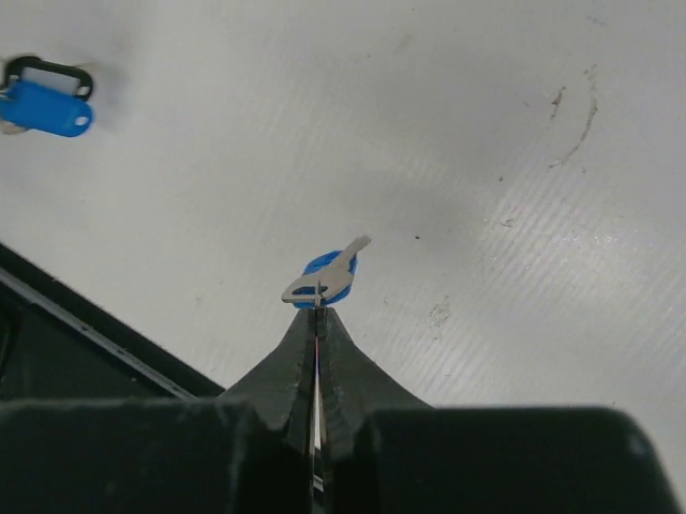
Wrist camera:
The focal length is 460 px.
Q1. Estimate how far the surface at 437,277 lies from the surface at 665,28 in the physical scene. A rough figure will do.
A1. They're about 6 in apart.

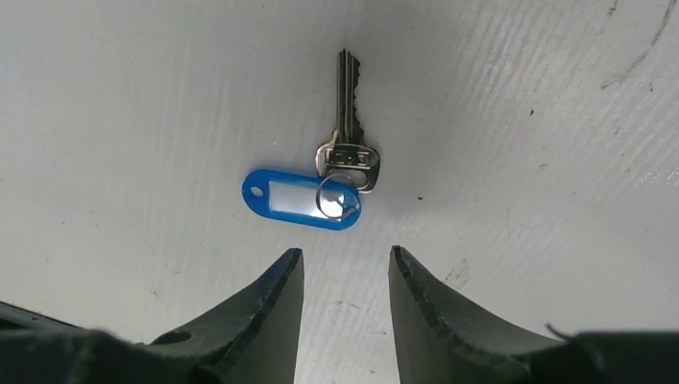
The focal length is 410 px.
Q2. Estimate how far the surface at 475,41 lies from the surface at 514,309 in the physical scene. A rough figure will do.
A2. They're about 5 in apart.

